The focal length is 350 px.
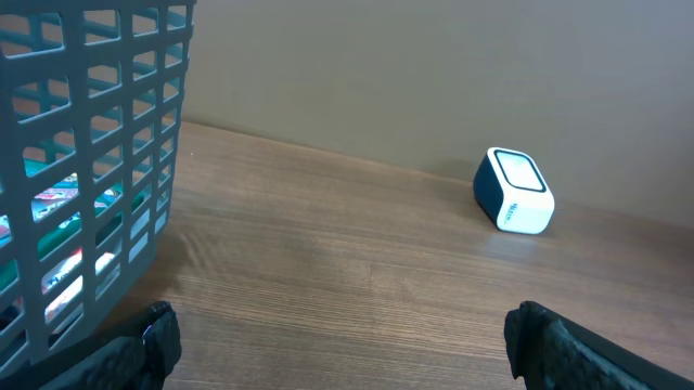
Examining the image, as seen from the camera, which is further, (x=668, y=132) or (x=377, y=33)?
(x=668, y=132)

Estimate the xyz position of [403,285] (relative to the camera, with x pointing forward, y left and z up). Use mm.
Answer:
(375, -59, -96)

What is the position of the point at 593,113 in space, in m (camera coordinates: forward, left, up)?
(0.603, -0.425, 0.143)

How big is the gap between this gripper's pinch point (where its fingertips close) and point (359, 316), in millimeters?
244

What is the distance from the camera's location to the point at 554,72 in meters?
0.567

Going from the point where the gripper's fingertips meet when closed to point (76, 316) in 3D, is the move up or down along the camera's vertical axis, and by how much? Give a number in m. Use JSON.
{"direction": "down", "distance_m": 0.043}

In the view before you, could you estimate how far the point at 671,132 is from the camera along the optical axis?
0.623 m

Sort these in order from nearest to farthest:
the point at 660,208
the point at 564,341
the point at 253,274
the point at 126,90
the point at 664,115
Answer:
the point at 564,341 < the point at 126,90 < the point at 253,274 < the point at 664,115 < the point at 660,208

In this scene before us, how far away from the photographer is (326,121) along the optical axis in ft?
1.998

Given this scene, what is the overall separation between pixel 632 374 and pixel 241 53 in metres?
0.593

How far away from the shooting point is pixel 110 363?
70mm

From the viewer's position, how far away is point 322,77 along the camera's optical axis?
0.570 m

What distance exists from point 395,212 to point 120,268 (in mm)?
337

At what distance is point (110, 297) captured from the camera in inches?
10.13

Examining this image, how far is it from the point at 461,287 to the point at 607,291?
221mm

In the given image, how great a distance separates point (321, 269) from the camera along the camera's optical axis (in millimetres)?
368

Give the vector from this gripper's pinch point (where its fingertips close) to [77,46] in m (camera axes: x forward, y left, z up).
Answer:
(0.051, 0.113, 0.097)

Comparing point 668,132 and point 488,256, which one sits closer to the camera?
point 488,256

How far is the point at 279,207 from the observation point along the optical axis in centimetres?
44.6

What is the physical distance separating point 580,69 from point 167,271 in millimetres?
655

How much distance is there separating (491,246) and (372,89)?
308mm

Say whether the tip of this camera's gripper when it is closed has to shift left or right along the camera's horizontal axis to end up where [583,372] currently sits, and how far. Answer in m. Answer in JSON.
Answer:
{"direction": "right", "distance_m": 0.048}

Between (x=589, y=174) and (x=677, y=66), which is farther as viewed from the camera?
(x=589, y=174)

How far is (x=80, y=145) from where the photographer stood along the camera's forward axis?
0.554 ft

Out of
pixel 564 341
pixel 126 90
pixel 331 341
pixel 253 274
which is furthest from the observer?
pixel 253 274

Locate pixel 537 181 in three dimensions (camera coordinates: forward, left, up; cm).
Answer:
(54.0, -29.2, 2.2)

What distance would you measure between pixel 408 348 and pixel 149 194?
0.825 ft
